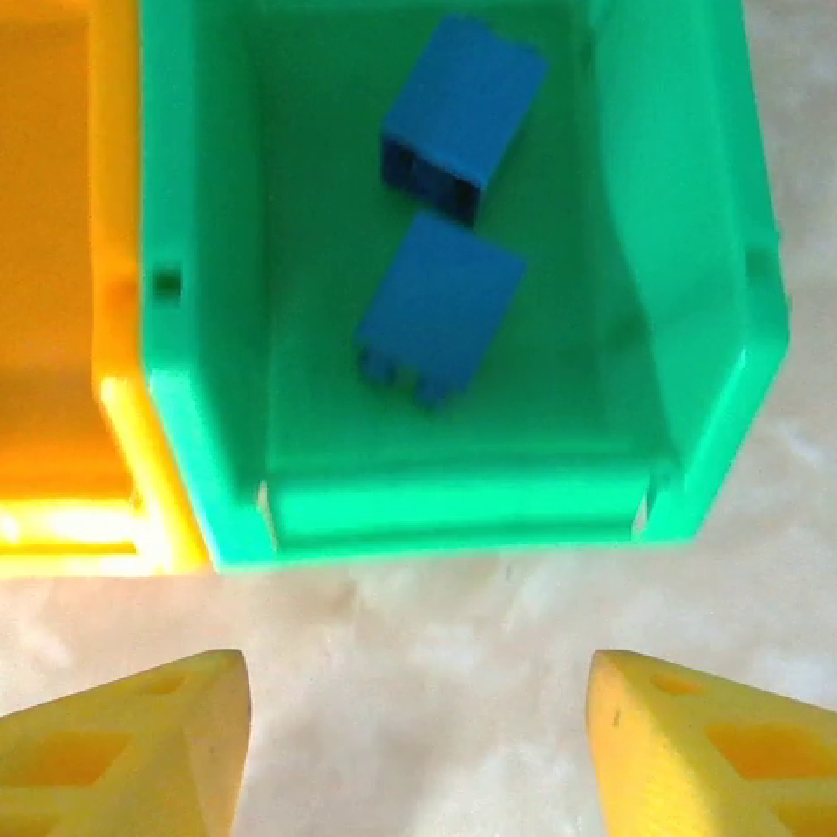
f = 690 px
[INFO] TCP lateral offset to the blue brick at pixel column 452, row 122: Right by 0.4in
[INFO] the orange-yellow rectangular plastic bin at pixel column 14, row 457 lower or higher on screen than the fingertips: Higher
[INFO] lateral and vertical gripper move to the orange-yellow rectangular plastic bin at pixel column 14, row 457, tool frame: Left by 4.6in, down by 0.9in
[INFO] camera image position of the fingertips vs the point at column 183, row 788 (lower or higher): Higher
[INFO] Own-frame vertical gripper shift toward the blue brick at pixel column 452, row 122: Up
